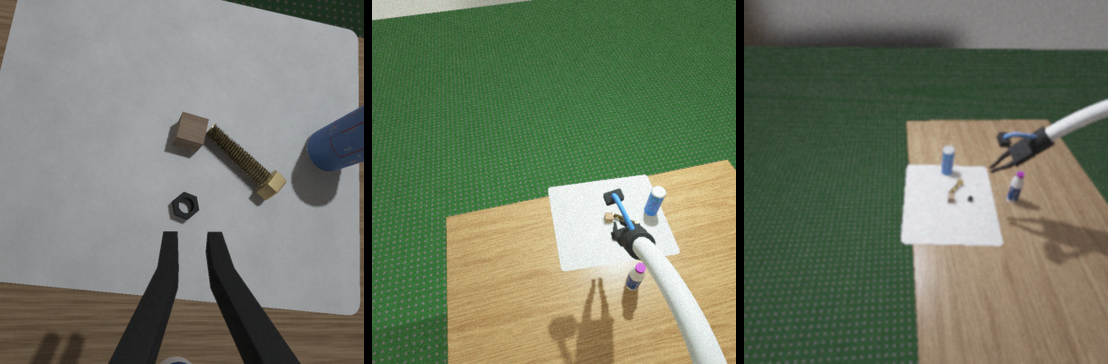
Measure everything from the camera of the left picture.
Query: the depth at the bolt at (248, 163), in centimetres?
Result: Depth: 34.7 cm.
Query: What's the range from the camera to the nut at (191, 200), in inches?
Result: About 13.4 in.
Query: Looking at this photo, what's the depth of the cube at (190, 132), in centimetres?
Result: About 33.4 cm.
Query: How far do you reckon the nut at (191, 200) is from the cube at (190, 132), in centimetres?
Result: It's about 7.3 cm.
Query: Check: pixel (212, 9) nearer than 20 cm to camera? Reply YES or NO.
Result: NO
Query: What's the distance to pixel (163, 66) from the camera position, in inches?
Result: About 14.7 in.
